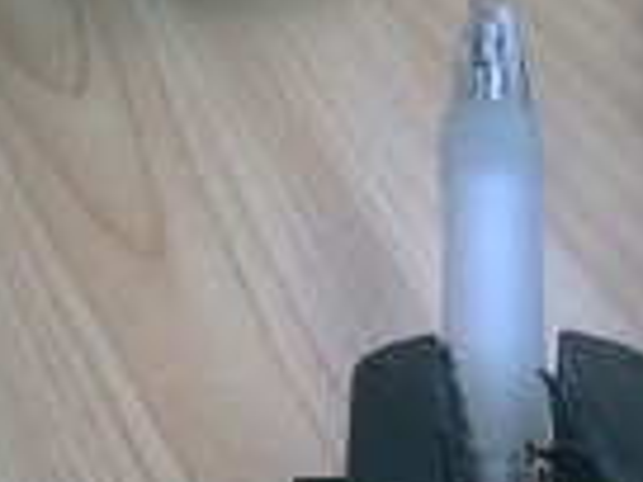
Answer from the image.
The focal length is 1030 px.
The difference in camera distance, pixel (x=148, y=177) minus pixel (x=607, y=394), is 8.5 centimetres.
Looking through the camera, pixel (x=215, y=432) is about 14.3 centimetres away.
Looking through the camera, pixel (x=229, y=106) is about 18.0 centimetres away.
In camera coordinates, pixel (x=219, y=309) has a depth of 15.5 centimetres.
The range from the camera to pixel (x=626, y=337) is 14.4 centimetres.
